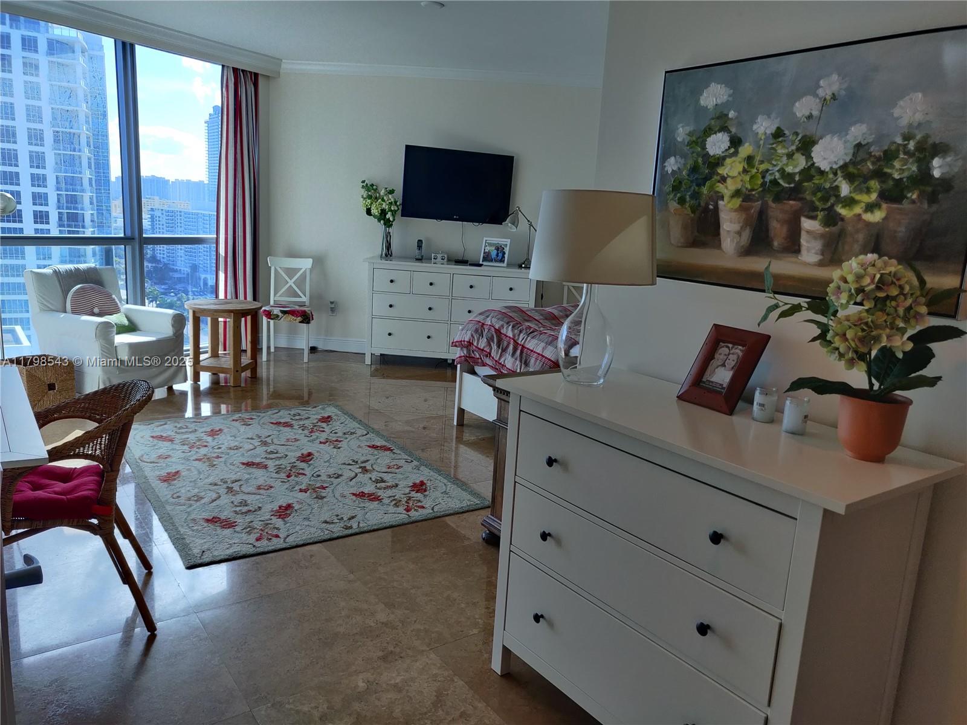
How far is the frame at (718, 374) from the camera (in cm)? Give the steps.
Edge pixels: (743, 329), (703, 407)
Actual size ≈ 24.2 cm
Size in the image = √((743 − 703)² + (407 − 329)²) = 88 px
Focal length ≈ 700 px
Depth = focal length × actual size / size in the image = 700 × 24.2 / 88 = 192.5 cm
